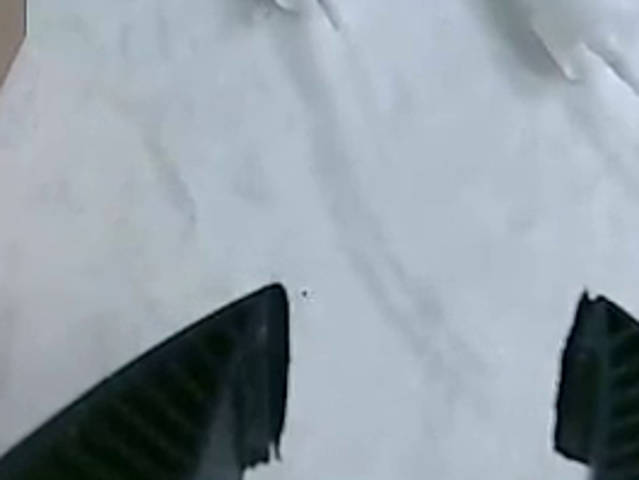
- In the actual world, the spot at column 331, row 420 is how far from the spot at column 360, row 8, in centimeters? Leave out the unit.
= 10.9
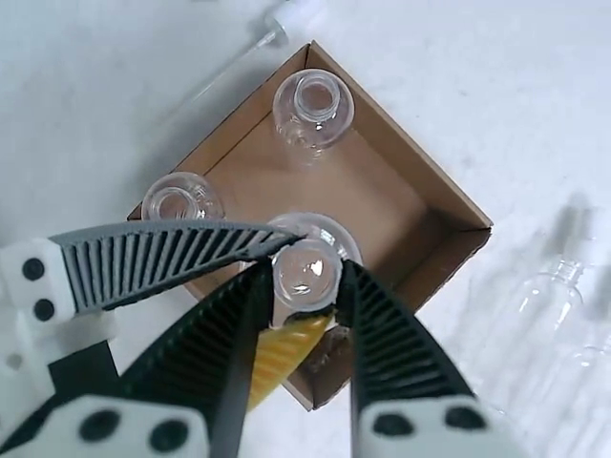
- In the actual world, the cardboard box at column 420, row 172 is how far from the spot at column 557, row 190, in centimeters? Leave out the unit.
= 10.6
